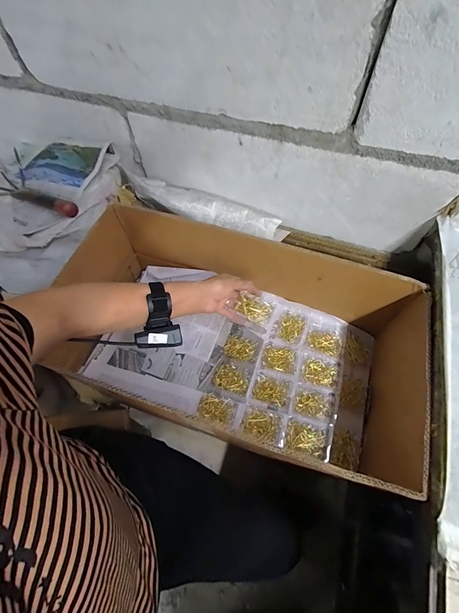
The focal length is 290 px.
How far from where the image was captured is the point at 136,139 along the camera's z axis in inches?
23.08

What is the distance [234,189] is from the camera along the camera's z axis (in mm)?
605

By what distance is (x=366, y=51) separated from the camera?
360 millimetres

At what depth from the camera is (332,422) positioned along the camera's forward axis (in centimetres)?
55.2

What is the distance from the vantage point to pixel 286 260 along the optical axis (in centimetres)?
53.6

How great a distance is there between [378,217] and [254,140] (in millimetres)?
275

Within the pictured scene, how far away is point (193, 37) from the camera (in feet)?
1.340

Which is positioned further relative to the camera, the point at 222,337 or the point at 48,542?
the point at 222,337

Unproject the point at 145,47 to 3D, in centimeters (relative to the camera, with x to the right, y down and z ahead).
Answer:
(-12.7, -39.3, 43.8)

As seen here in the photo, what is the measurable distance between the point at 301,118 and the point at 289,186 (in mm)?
128

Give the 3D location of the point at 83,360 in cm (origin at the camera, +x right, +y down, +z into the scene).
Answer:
(-31.3, 11.6, 61.7)

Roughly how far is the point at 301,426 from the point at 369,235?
408 mm

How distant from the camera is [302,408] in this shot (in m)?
0.568

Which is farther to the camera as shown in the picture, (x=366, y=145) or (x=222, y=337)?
(x=222, y=337)

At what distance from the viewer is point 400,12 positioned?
0.321m

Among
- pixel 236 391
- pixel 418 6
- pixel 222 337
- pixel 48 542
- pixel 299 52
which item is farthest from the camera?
pixel 222 337

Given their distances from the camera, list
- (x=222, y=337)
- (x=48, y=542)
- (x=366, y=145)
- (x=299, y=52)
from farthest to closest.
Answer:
(x=222, y=337)
(x=366, y=145)
(x=299, y=52)
(x=48, y=542)

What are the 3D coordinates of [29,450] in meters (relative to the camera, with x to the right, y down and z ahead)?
(-0.160, 0.115, 0.230)

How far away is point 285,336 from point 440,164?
0.396 m

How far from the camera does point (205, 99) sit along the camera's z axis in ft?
1.542

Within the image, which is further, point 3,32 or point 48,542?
point 3,32

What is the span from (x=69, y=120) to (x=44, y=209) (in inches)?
8.71

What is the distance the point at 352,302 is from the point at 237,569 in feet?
1.744
